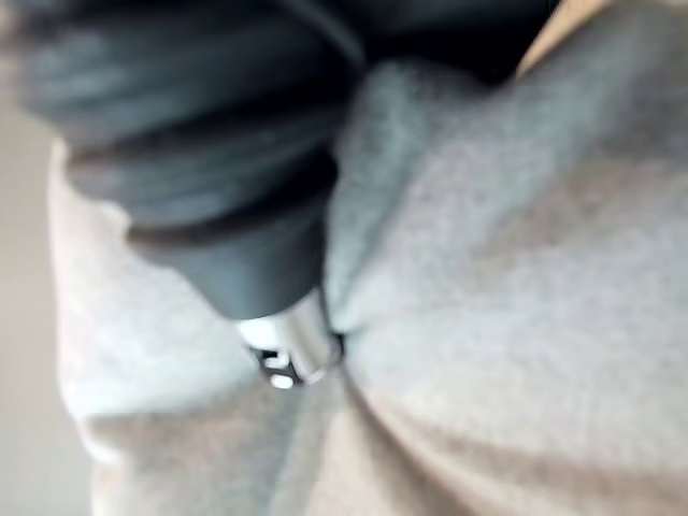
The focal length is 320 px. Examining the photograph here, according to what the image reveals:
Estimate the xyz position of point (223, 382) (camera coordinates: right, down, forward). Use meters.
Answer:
(-0.032, 0.032, 0.092)

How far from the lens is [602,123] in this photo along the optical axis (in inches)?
2.58

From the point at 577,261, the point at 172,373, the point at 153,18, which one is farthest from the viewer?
the point at 172,373

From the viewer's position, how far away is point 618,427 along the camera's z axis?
6.7 centimetres

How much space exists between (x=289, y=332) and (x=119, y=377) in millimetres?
54

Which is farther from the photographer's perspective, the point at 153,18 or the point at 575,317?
the point at 575,317

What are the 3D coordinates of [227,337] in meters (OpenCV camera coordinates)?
(-0.029, 0.018, 0.087)

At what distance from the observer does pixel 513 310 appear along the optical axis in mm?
70

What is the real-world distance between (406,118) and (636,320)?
0.063m

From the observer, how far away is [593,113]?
0.066m

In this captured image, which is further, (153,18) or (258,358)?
(258,358)

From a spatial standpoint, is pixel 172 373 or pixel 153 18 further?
pixel 172 373

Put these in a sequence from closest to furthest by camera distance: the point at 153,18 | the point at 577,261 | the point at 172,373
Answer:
the point at 153,18, the point at 577,261, the point at 172,373

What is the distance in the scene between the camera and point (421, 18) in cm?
6.5

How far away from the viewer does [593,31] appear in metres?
0.063

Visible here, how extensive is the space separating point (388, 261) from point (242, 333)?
0.039m

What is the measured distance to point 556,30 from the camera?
0.070 metres

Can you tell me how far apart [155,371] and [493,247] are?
9.3cm

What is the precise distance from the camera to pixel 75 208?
8.4cm

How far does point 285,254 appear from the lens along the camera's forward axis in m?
0.067

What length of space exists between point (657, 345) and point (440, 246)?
0.046 metres

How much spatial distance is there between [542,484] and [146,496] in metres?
0.104

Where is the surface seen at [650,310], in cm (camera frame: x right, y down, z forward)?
(6.2, 0.8, 6.3)
